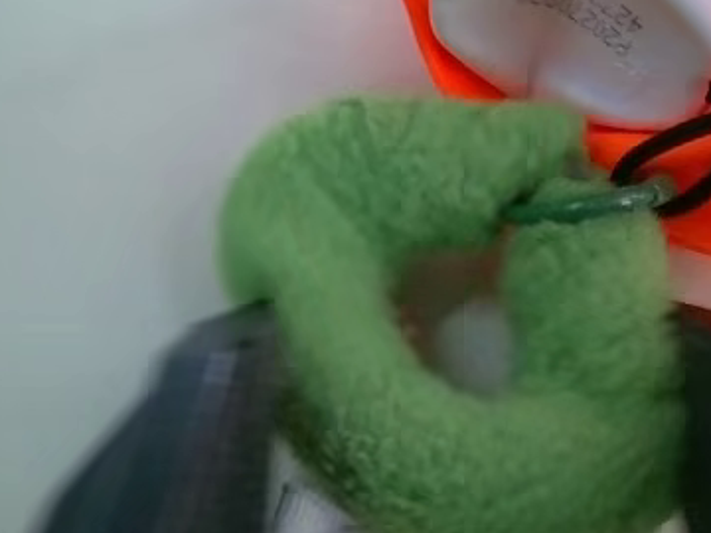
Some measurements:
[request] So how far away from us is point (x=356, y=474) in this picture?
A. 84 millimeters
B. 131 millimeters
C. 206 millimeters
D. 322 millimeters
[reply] A.
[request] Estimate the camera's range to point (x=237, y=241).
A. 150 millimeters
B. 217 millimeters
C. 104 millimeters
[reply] C.
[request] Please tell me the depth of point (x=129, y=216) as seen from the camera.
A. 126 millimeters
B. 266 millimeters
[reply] A.
